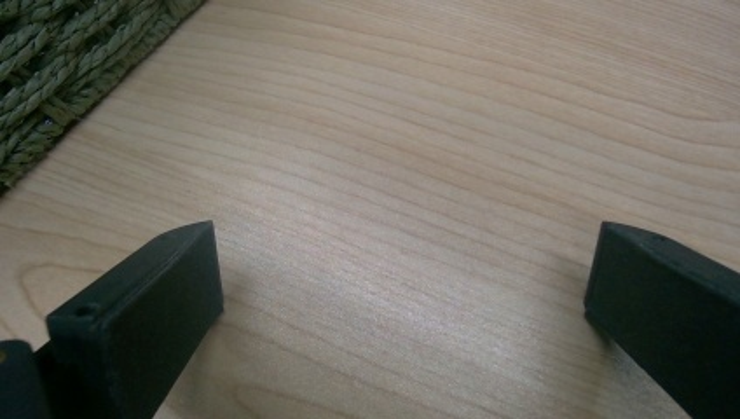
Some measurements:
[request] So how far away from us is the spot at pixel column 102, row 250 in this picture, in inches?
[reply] 4.1 inches from the camera.
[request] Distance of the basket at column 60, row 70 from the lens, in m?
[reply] That's 0.110 metres.
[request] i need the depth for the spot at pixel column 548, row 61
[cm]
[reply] Looks like 13.5 centimetres.
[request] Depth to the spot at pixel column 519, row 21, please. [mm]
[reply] I'd estimate 144 millimetres.
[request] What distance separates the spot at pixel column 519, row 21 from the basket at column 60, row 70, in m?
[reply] My estimate is 0.155 metres.
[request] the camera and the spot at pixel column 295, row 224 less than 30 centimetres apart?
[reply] Yes
